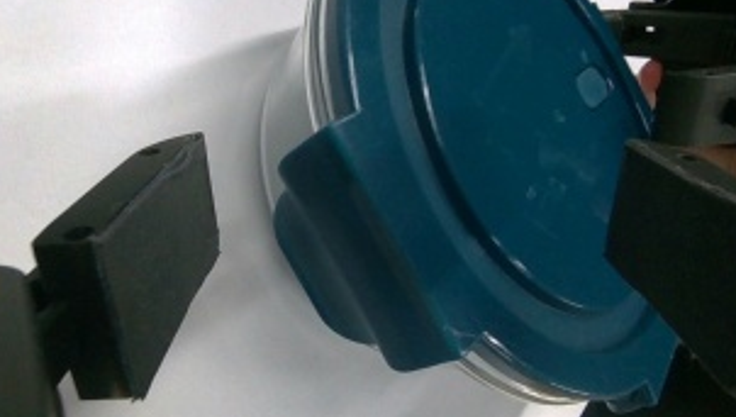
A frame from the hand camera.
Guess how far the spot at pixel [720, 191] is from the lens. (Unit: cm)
The z-distance from the camera to the spot at pixel [720, 191] is 7.9 cm.

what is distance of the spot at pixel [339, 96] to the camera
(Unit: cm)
Measured from the camera, the spot at pixel [339, 96] is 10.6 cm away.

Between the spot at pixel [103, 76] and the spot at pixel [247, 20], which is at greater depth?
Between the spot at pixel [103, 76] and the spot at pixel [247, 20], the greater distance from the camera belongs to the spot at pixel [247, 20].

